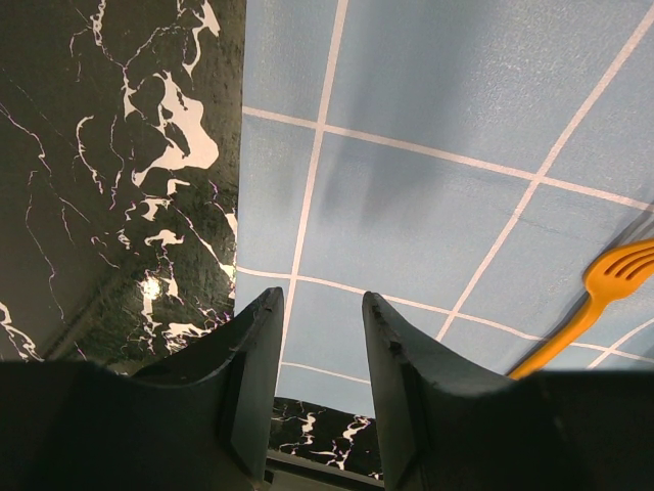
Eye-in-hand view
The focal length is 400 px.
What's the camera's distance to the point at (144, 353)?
The camera is 11.1 in from the point at (144, 353).
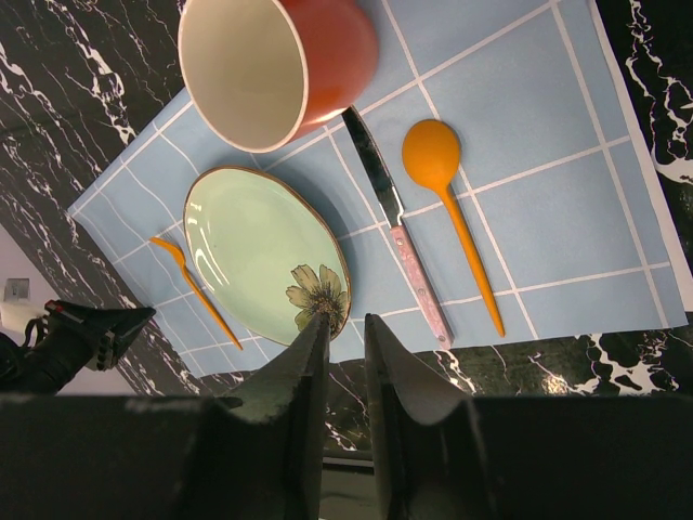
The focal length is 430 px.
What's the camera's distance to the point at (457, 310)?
The camera is 13.7 in from the point at (457, 310).
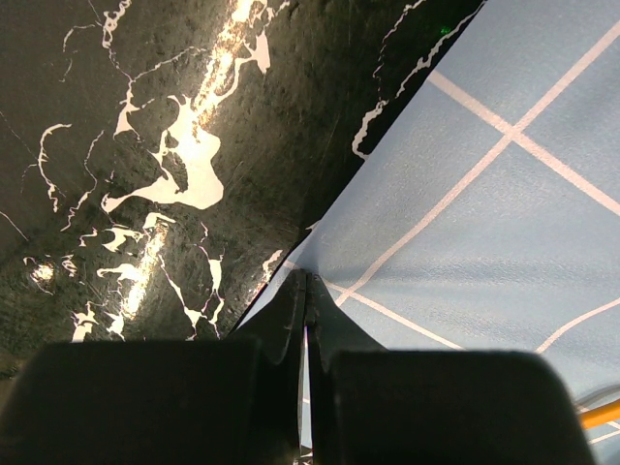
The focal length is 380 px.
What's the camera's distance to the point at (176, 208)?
The camera is 5.4 in from the point at (176, 208).
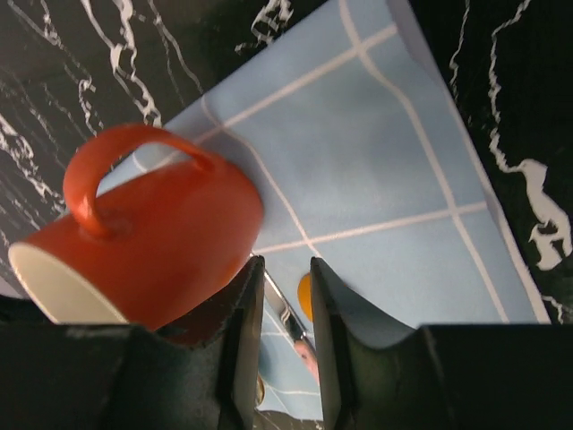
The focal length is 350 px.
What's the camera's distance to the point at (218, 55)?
The camera is 6.4 in from the point at (218, 55).
